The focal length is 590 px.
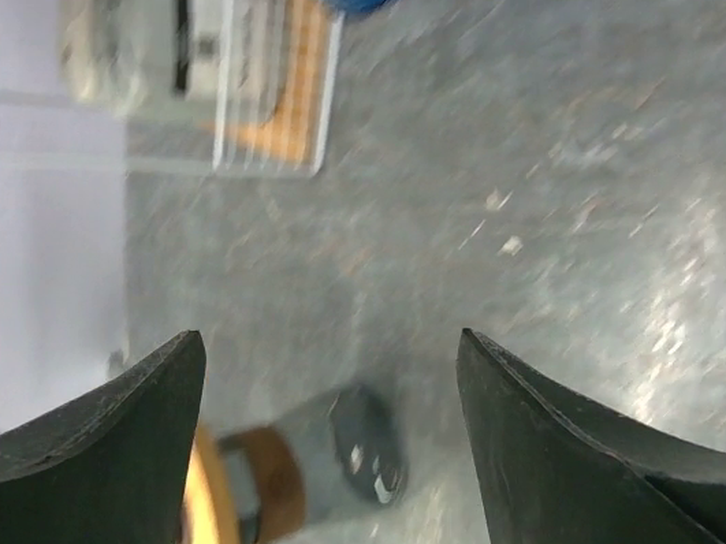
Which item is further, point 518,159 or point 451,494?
point 451,494

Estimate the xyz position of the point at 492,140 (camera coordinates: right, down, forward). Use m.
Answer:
(0.066, -0.068, 0.306)

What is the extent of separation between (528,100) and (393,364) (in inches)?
7.12

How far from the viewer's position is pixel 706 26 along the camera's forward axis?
0.741 ft

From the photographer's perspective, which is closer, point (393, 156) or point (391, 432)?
point (393, 156)

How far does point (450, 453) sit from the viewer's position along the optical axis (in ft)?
1.15

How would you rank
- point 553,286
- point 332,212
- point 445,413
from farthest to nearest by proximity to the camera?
1. point 332,212
2. point 445,413
3. point 553,286

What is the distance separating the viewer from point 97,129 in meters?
0.77

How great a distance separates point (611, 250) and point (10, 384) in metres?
0.84

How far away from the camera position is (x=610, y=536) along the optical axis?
0.07 meters

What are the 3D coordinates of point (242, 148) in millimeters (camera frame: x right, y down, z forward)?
(-104, -106, 505)

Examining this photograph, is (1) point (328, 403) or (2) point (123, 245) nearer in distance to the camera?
(1) point (328, 403)

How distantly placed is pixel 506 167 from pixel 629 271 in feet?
0.26

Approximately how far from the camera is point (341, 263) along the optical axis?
41.4 centimetres

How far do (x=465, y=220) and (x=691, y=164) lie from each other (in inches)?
4.58

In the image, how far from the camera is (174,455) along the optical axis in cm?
11.8

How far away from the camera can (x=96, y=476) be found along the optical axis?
8.1cm

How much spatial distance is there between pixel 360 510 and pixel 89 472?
378 millimetres

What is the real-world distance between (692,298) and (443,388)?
0.492 ft

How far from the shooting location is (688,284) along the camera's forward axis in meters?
0.24

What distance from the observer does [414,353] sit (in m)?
0.36

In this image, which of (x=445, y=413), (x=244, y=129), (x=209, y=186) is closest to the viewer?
(x=445, y=413)

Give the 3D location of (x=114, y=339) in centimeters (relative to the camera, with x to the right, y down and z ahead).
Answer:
(-38.4, 10.4, 89.0)
